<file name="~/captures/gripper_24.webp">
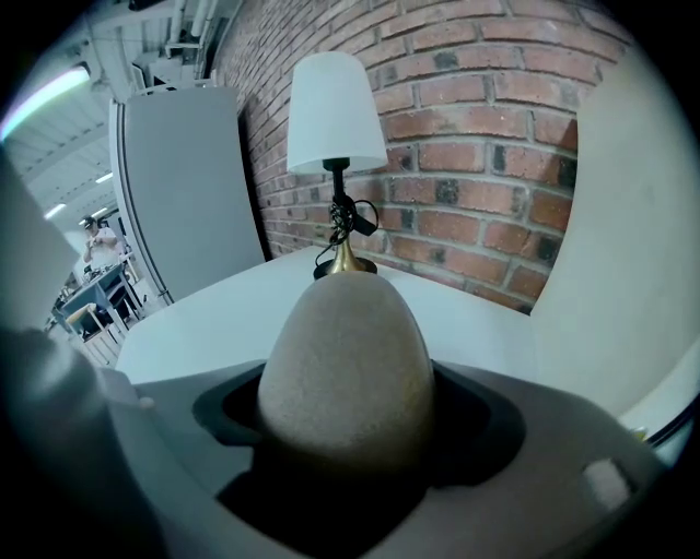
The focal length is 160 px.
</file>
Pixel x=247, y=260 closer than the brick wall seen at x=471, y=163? nope
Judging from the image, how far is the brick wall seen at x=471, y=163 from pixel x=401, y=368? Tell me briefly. ~30.2 cm
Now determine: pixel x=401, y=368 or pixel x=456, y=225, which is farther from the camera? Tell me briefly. Pixel x=456, y=225 lies farther out.
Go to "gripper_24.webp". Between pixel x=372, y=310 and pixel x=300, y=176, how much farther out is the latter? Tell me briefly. Roughly 38.0 cm farther from the camera.
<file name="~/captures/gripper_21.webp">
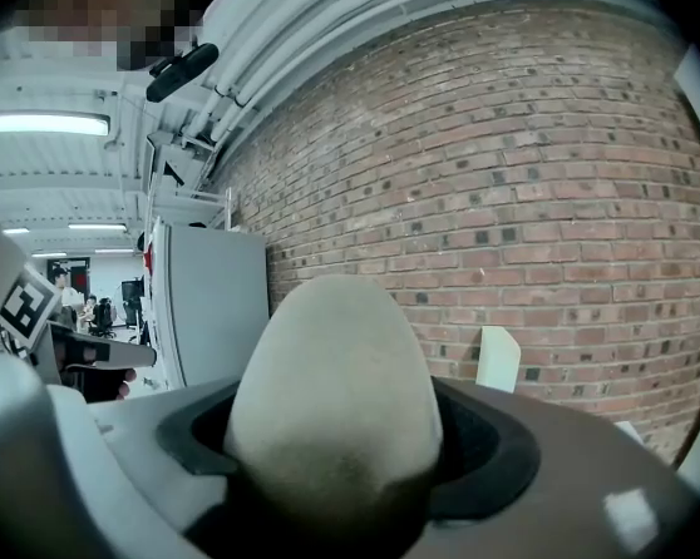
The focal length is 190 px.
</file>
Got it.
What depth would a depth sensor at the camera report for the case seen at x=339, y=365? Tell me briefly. Roughly 6.2 cm from the viewpoint.
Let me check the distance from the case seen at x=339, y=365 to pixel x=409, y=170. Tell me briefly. That's roughly 73.4 cm.
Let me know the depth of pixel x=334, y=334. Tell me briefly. Its depth is about 7.2 cm.
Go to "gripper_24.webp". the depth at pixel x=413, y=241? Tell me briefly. Its depth is about 32.2 cm.
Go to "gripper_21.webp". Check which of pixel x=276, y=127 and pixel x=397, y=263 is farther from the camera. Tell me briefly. Pixel x=276, y=127 is further.
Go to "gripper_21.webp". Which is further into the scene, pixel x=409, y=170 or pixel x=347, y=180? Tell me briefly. Pixel x=347, y=180 is more distant.
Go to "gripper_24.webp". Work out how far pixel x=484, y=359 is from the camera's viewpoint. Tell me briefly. I'd estimate 16.3 cm.
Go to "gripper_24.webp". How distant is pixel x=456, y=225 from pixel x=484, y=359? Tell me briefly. 21.6 cm
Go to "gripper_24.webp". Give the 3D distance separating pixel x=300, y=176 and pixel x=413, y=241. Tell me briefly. Best guess: 40.6 cm.
